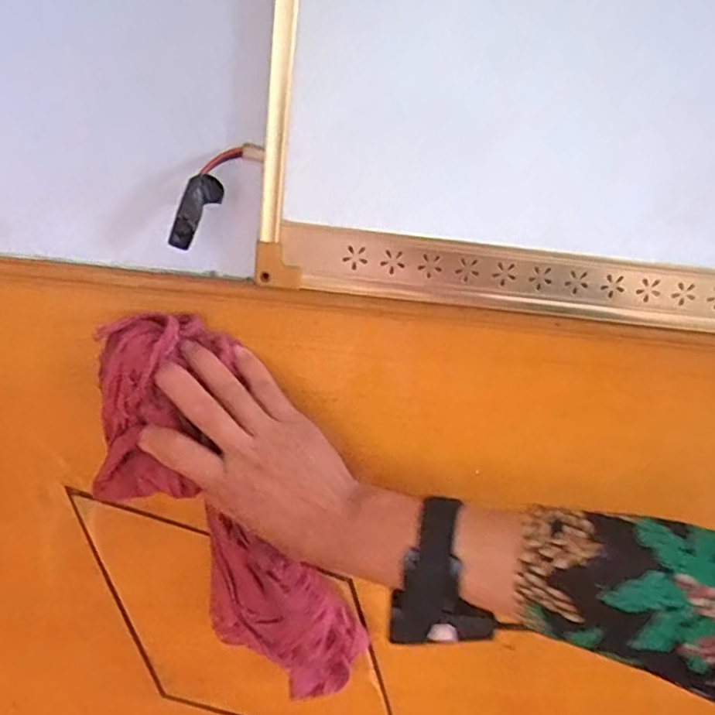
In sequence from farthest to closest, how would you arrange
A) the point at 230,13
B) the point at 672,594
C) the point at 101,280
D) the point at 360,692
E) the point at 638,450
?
the point at 360,692, the point at 638,450, the point at 101,280, the point at 230,13, the point at 672,594

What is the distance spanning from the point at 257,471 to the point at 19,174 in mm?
246

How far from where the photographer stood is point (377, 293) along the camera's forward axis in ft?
1.361

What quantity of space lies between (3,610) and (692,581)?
497 mm

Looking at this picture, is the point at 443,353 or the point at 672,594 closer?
the point at 672,594

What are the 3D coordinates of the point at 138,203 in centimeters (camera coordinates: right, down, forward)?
(-14.8, -10.3, 40.9)

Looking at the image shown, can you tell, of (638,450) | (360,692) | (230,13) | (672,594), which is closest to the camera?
(672,594)

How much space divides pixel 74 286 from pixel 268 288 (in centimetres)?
13.1

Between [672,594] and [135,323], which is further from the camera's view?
[135,323]

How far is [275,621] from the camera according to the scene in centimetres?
45.7

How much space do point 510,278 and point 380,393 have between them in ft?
0.403

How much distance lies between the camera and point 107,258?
41.8cm

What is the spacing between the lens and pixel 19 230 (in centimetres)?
40.7

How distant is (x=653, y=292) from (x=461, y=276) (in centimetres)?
13.3

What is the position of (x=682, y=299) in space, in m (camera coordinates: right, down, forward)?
(0.223, -0.040, 0.419)

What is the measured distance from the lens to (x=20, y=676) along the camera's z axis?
1.693ft

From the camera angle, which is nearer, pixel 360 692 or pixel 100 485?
pixel 100 485

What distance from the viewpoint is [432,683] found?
0.531m

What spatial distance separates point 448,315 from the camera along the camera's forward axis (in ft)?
1.385

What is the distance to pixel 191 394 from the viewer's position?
0.378 meters

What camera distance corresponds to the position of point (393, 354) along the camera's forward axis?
0.434m

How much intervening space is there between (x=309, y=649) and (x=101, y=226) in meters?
0.345

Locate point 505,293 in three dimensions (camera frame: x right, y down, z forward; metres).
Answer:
(0.101, -0.044, 0.416)
